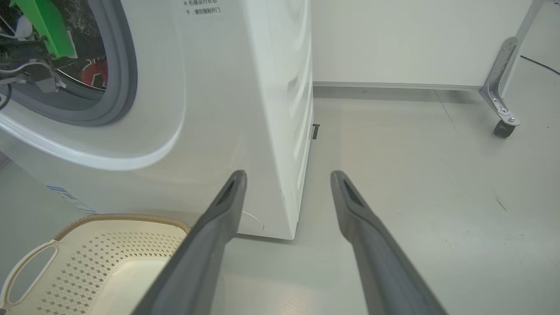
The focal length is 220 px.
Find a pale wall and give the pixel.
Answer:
(415, 40)

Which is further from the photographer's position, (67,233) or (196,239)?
(67,233)

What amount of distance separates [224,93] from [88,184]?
388 millimetres

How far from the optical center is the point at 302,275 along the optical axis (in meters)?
0.394

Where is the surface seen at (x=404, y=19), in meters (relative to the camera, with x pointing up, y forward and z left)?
(0.377, 0.577, -0.349)

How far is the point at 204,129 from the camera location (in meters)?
0.238

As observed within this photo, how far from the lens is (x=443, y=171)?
21.09 inches

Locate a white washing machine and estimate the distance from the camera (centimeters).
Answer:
(245,109), 20.9 centimeters

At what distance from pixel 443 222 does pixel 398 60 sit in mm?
491

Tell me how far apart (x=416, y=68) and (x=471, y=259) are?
1.809 feet

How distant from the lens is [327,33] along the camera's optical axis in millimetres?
647

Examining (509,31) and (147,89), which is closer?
(147,89)

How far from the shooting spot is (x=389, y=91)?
814 mm

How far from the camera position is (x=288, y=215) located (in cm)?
34.8

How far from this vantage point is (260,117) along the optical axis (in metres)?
0.212

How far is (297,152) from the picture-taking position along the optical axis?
38.6 cm

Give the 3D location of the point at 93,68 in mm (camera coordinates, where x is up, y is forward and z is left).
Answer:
(135, 319, 284)

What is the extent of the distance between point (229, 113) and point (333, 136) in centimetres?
50.1
